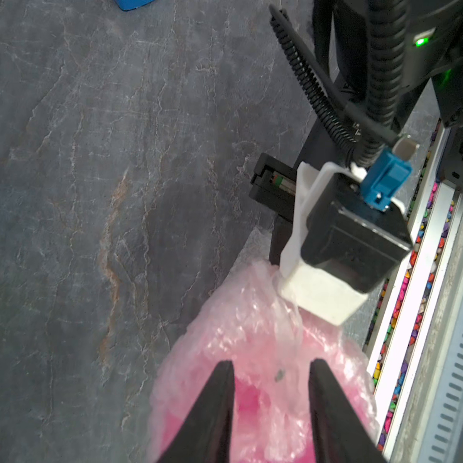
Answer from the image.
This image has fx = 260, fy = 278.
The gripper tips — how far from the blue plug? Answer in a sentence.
The blue plug lies roughly 3.1 in from the fingertips.

